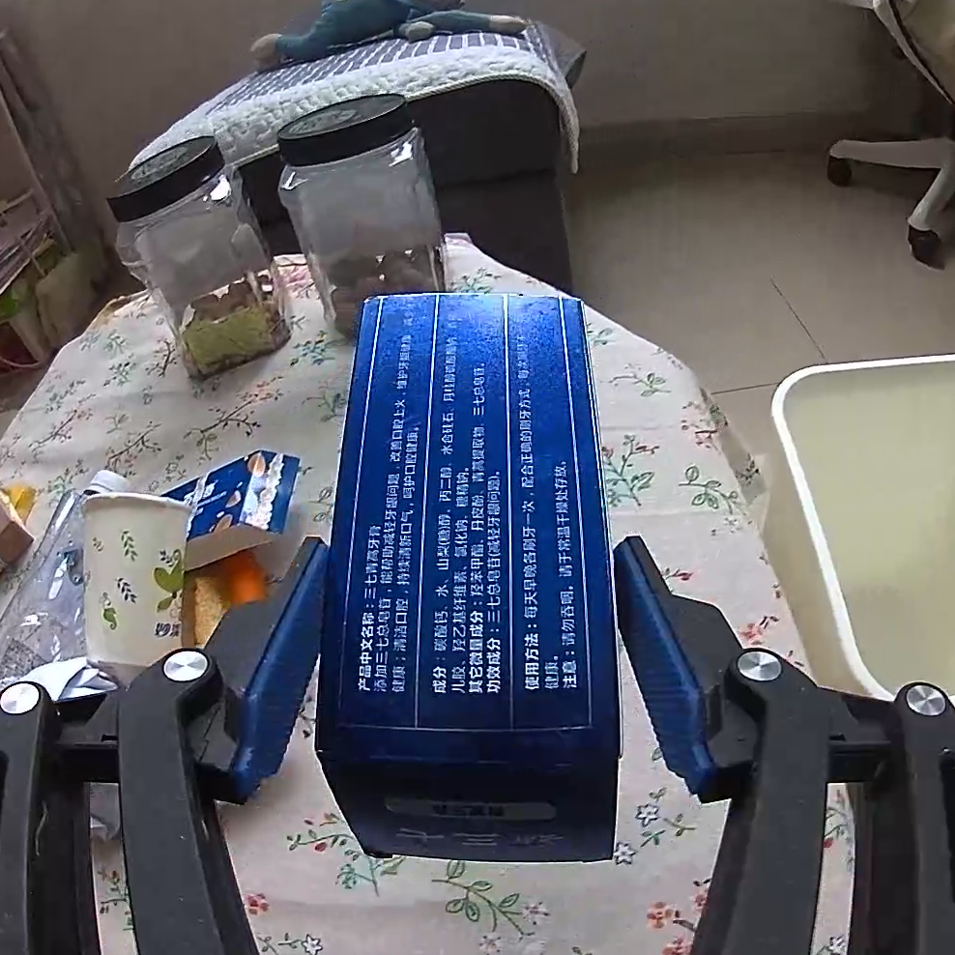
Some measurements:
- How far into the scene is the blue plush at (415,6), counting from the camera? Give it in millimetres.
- About 788 millimetres.
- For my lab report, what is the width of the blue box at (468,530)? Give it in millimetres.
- About 51 millimetres.
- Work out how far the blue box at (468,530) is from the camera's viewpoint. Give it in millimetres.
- About 106 millimetres.
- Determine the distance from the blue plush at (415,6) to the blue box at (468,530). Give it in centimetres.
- About 94.8 centimetres.
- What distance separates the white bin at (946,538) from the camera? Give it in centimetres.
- About 37.7 centimetres.
